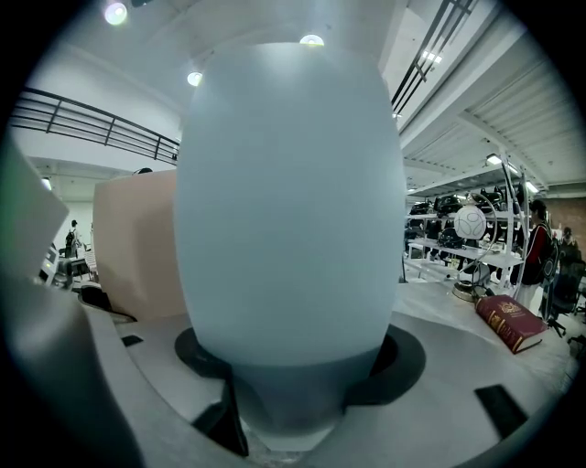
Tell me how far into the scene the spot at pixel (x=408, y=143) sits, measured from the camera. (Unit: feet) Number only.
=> 5.5
